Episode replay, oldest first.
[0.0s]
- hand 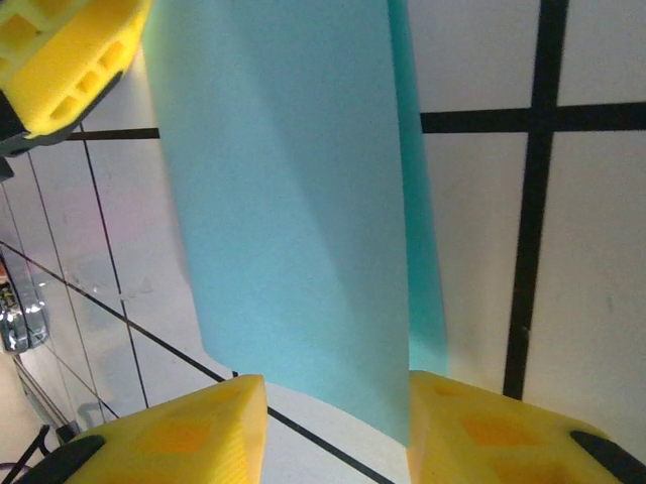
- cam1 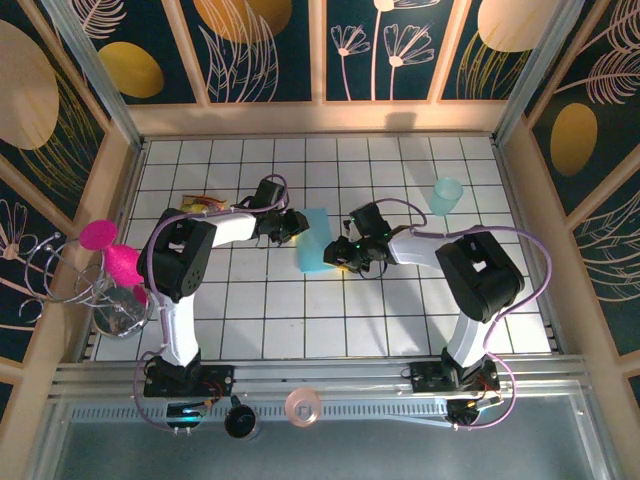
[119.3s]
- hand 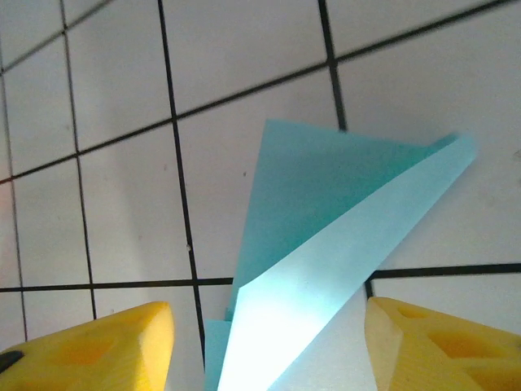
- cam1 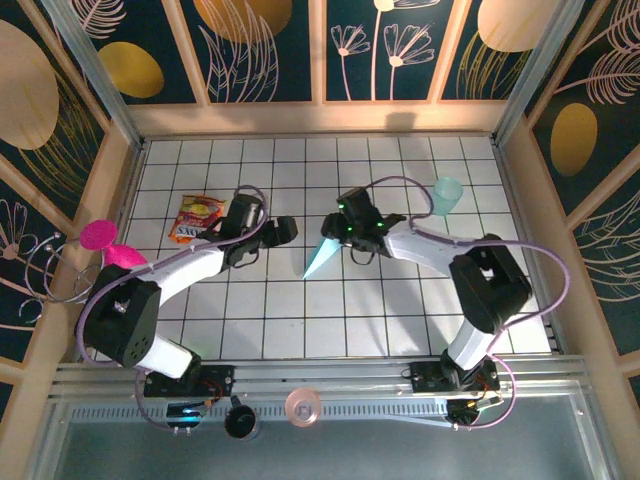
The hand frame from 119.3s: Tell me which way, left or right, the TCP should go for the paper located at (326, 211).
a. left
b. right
b
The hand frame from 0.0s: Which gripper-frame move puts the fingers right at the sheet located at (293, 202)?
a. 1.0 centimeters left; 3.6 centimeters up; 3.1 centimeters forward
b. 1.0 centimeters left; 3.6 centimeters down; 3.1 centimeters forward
a
